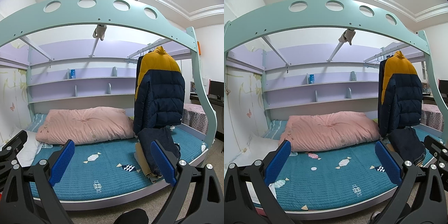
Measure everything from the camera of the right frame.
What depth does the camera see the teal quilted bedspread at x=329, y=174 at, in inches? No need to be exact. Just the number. 25
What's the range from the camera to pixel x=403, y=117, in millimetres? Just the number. 918
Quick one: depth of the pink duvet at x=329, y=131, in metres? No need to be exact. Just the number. 0.96
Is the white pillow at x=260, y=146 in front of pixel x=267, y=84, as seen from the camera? yes
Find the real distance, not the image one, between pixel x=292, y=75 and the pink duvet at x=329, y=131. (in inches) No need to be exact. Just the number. 37
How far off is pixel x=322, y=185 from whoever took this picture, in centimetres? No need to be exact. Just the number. 54
